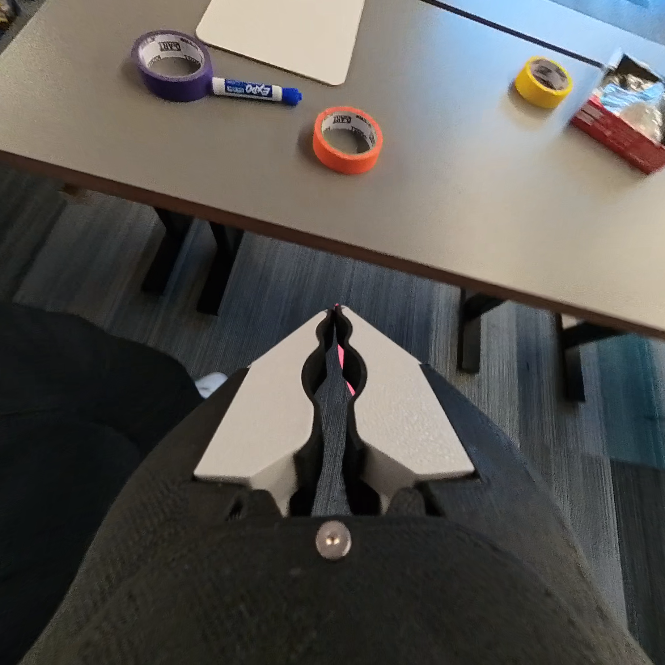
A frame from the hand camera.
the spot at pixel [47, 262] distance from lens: 105.5 cm
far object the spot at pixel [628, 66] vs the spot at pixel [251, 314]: the spot at pixel [251, 314]
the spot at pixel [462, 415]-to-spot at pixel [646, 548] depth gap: 99.2 cm
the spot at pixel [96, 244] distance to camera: 110.1 cm
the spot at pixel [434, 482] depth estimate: 6.2 cm
